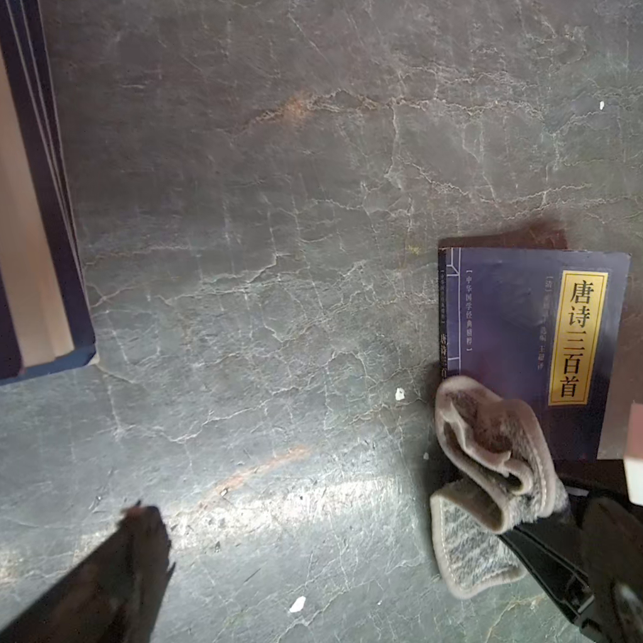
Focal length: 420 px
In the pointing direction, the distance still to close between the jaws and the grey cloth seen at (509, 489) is 9 centimeters.
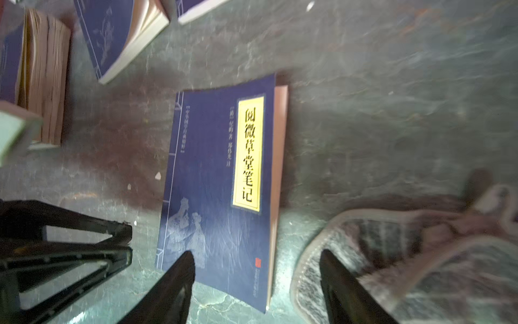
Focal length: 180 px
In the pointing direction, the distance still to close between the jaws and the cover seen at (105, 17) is 26 centimeters.
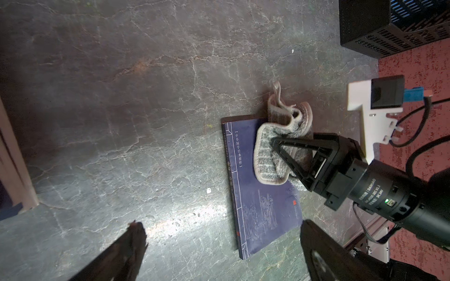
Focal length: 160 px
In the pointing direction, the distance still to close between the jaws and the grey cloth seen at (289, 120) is 14 centimeters.
